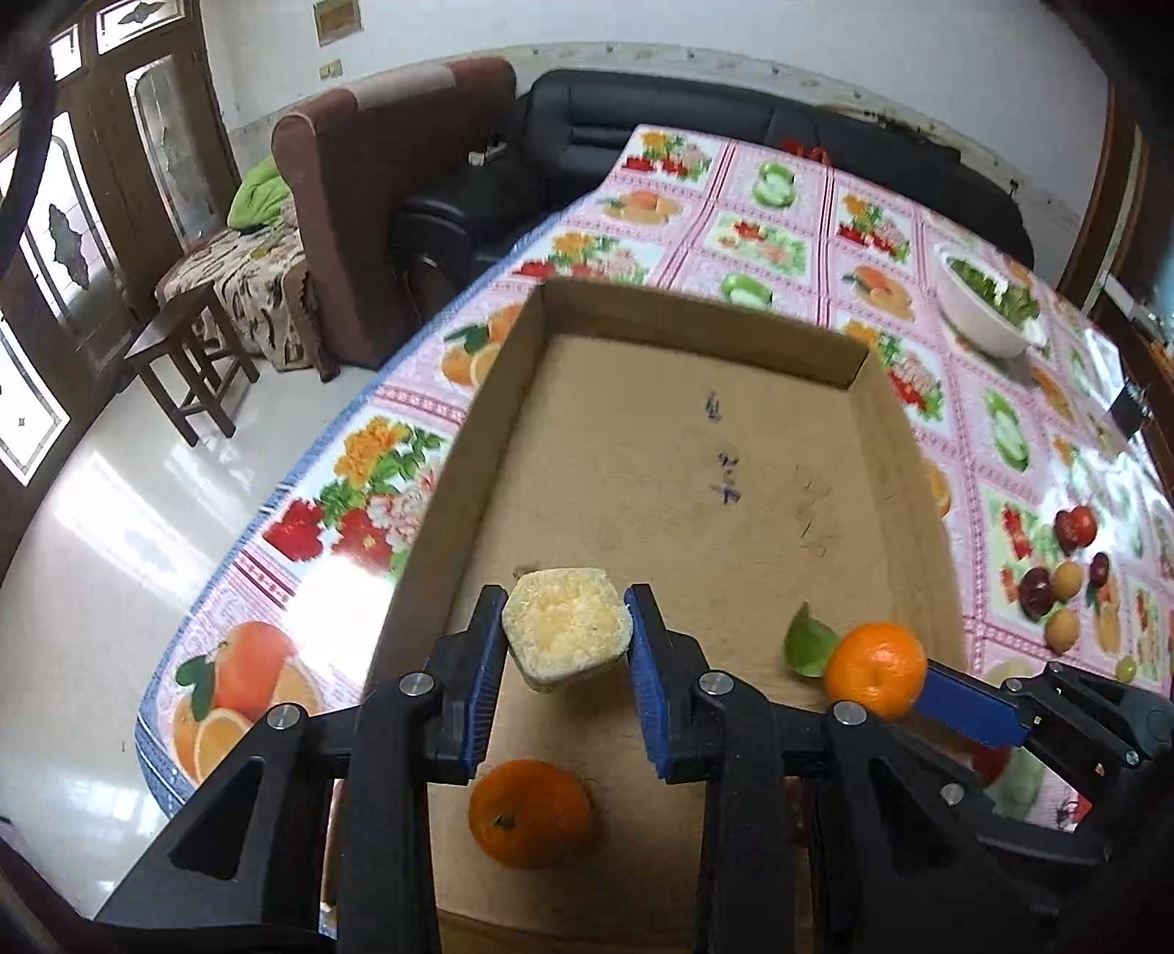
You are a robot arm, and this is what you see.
- Estimate the camera's range to the pale yellow bumpy fruit near (566, 638).
- 99 mm or so.
- Where in the image do you see the wooden stool, and how far from the camera (in mm)?
- (191, 367), 1065 mm
- Where in the image do you see the black sofa, and how far from the camera (in mm)?
- (660, 103), 1028 mm
- Point to a cardboard tray.
- (705, 322)
